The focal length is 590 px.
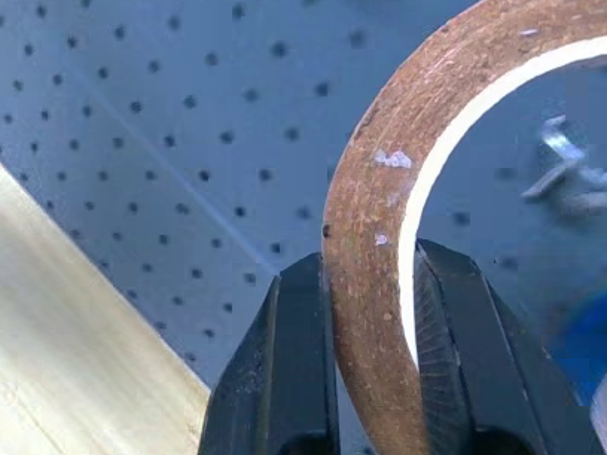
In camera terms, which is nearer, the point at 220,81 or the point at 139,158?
the point at 220,81

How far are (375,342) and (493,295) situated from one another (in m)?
0.020

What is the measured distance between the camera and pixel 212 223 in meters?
0.279

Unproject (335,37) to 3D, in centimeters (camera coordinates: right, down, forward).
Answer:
(1.2, -6.9, 21.1)

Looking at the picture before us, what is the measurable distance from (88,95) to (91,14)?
40mm

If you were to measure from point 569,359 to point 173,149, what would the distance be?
0.187 meters

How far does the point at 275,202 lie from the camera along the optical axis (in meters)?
0.254

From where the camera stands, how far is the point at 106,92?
0.282 metres

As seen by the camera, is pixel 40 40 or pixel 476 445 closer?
pixel 476 445

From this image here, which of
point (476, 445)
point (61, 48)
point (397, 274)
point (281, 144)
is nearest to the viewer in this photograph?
point (476, 445)

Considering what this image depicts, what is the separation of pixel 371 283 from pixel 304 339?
0.071ft

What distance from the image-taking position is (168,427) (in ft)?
1.015

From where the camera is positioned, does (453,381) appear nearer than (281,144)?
Yes

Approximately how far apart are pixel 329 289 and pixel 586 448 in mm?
40

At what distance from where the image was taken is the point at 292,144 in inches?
9.40

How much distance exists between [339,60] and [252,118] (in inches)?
1.93

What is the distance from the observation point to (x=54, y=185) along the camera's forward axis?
329mm

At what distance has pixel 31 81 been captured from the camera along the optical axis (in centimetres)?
30.7

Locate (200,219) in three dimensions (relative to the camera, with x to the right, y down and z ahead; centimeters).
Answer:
(-4.9, -0.4, 28.2)

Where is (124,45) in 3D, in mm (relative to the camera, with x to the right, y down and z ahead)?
(-81, -82, 265)

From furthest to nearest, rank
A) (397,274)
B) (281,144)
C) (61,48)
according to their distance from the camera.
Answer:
(61,48) > (281,144) > (397,274)

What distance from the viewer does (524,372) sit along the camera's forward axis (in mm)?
67

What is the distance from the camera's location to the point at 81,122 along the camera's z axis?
0.299 m
